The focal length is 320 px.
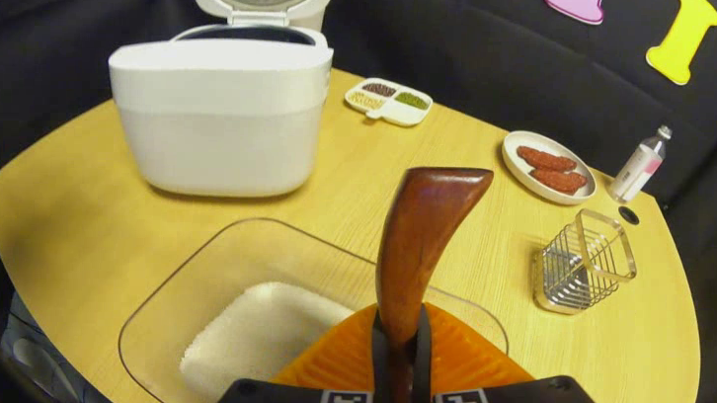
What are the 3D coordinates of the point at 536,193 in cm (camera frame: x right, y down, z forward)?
(28.4, -0.9, 45.3)

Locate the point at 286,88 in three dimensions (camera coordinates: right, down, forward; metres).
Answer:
(-0.067, -0.112, 0.262)

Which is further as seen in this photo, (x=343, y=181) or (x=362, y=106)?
(x=362, y=106)

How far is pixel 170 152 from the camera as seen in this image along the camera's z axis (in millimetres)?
277

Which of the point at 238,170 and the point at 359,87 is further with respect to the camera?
the point at 359,87

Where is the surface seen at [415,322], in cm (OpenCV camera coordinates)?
(2.1, 5.5, 11.5)

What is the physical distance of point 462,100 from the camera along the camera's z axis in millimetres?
707

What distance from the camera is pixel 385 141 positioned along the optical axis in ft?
1.65

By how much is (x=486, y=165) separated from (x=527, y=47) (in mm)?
369

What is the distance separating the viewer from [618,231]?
0.26m

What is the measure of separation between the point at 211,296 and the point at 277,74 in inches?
9.15

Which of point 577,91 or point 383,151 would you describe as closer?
point 383,151

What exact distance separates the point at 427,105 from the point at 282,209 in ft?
1.33

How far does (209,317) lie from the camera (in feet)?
0.80

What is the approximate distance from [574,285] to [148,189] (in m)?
0.51

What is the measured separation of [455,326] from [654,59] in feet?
2.78

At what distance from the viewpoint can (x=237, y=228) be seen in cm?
32.3

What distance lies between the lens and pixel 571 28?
0.48m

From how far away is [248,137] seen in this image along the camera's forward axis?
0.934 ft

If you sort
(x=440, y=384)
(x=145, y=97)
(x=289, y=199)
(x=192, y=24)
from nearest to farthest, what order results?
(x=440, y=384), (x=145, y=97), (x=289, y=199), (x=192, y=24)

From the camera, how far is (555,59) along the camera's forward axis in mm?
552

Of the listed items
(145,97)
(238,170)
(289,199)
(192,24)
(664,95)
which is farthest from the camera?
(192,24)

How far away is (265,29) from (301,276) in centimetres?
39.0
